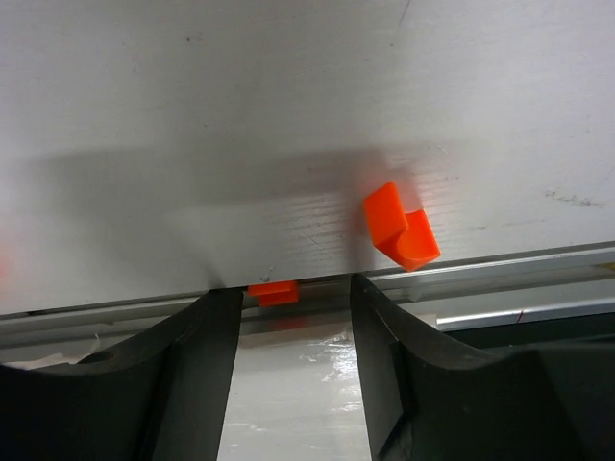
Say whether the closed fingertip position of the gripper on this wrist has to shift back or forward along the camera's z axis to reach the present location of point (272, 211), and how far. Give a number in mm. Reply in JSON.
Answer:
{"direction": "back", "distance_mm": 50}

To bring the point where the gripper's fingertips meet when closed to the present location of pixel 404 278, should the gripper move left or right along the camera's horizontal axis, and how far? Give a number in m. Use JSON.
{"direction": "right", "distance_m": 0.044}

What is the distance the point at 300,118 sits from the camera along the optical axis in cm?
8.0

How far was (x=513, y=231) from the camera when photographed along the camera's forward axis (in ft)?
0.36

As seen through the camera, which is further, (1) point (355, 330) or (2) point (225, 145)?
(1) point (355, 330)

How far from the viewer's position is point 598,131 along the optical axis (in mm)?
86

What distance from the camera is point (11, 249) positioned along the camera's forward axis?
10.5cm

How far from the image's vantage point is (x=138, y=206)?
3.78 inches

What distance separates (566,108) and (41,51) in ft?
0.34

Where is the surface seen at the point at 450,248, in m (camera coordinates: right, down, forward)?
(0.043, 0.005, 0.115)

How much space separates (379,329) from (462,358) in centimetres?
2.5

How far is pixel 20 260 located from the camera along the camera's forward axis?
109 millimetres

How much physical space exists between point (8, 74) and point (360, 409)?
0.682 feet

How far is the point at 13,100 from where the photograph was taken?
0.241 feet

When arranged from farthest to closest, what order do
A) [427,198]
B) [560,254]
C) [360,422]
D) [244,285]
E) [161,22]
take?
[360,422]
[560,254]
[244,285]
[427,198]
[161,22]

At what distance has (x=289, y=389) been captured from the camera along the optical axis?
18.4 cm

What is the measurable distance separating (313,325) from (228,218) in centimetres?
6.6

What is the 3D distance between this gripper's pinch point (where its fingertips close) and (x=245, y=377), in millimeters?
57

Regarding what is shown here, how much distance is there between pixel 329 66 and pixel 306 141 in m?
0.02

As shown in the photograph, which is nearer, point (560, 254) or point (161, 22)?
point (161, 22)

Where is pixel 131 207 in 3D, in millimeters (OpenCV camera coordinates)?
(-45, -6, 96)

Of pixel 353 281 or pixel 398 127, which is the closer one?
pixel 398 127

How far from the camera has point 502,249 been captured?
11.7cm

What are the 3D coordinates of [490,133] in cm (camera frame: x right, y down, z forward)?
(4.1, -2.3, 8.5)

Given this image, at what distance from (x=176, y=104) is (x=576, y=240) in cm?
11.9

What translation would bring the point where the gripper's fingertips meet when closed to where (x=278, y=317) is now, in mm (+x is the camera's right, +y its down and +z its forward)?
(-7, 15, 4)

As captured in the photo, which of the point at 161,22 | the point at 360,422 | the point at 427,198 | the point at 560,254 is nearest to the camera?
the point at 161,22
